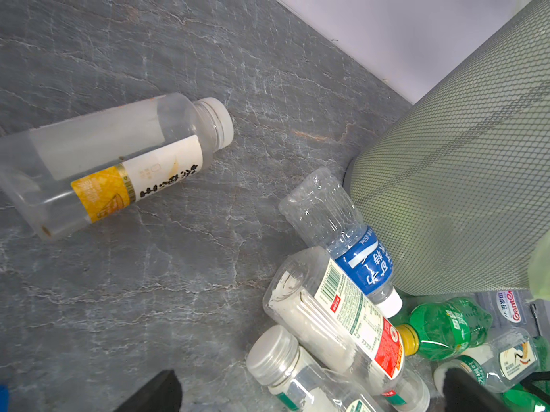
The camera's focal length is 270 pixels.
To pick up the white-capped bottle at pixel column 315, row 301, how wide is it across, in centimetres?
6.4 centimetres

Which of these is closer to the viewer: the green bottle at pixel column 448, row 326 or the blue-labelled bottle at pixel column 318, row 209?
The blue-labelled bottle

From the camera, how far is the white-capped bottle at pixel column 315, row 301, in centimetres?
20.0 centimetres

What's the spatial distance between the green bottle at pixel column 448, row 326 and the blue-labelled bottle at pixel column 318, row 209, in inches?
7.9 inches

